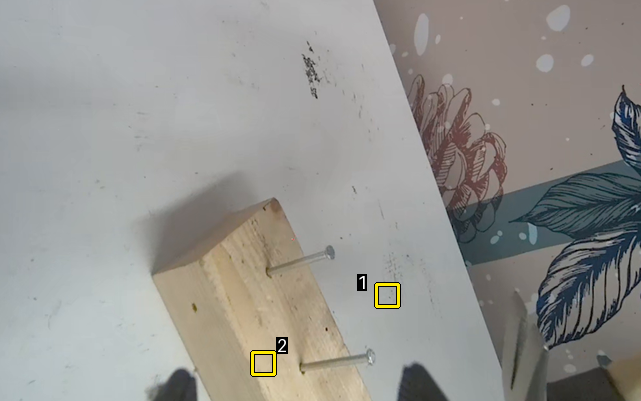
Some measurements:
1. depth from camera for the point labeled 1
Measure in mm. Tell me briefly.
Maybe 456 millimeters.
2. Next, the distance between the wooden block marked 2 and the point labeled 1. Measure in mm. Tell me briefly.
Approximately 240 millimeters.
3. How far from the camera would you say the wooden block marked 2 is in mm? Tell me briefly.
Maybe 235 millimeters.
